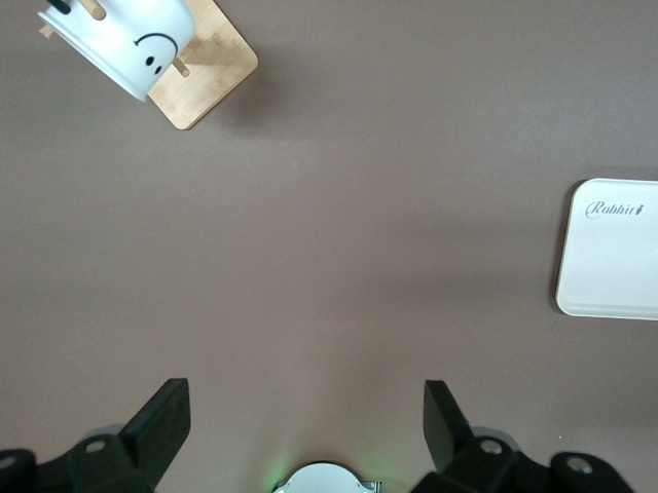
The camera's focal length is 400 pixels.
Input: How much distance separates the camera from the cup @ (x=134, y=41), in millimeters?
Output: I'd estimate 326 millimeters.
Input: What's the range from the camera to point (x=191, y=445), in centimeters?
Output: The depth is 71.2 centimeters.
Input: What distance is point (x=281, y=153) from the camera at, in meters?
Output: That's 0.611 meters.
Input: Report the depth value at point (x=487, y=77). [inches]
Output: About 23.0 inches.
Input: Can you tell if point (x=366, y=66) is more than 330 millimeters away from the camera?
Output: yes
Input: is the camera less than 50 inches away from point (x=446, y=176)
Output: yes
